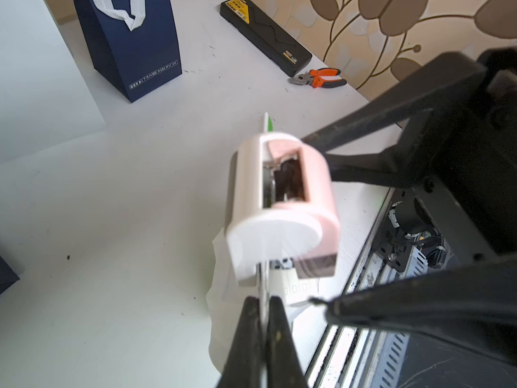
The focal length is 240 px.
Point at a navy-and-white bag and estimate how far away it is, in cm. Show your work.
Position in the image: (121, 1)
Endpoints: (84, 36), (173, 17)
Span in the image = √((173 − 84)² + (36 − 17)²) = 91 px
Actual span ≈ 13.6 cm
Distance from the camera = focal length × actual span ÷ span in the image = 240 × 13.6 ÷ 91 = 35.9 cm
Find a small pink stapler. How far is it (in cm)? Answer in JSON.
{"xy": [282, 223], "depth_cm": 7.4}
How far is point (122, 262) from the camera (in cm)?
32.4
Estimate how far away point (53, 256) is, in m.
0.305
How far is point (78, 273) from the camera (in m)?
0.306
